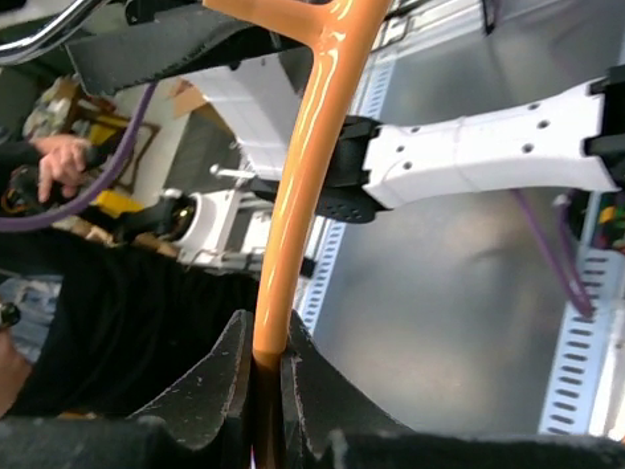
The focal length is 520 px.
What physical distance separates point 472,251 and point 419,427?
0.197 m

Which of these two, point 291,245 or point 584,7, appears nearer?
point 291,245

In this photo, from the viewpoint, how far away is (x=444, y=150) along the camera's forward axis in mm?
430

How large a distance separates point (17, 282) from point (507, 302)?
2.718ft

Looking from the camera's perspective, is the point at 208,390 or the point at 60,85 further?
the point at 60,85

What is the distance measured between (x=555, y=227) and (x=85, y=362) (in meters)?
0.824

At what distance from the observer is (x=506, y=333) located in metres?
0.509

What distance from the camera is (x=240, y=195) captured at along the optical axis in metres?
0.983

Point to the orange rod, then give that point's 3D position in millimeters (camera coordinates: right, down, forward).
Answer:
(315, 125), at (0, -18, 85)

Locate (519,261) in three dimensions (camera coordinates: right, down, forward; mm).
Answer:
(206, 27, 528)

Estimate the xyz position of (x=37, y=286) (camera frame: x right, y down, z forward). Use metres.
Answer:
(-0.509, 0.097, 0.926)

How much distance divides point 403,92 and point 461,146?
15.13 inches

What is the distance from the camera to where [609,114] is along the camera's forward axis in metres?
0.354

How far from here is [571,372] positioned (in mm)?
449

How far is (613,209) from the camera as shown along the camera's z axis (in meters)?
0.470

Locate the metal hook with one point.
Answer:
(20, 51)

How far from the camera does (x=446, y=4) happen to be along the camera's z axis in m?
0.768

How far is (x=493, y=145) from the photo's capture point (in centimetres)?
40.0

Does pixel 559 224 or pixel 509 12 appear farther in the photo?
pixel 509 12
